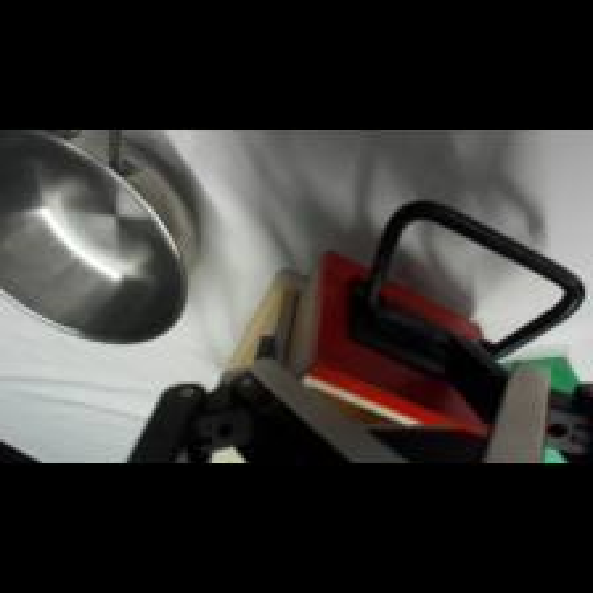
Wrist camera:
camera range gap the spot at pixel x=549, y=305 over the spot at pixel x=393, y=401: 2 inches
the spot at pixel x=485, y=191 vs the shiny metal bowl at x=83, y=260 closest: the spot at pixel x=485, y=191
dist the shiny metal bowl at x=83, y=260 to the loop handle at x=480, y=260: 10 inches
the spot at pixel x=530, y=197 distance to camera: 7 inches
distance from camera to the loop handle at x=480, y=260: 8 inches
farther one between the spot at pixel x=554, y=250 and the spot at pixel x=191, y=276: the spot at pixel x=191, y=276
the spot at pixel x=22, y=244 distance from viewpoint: 8 inches
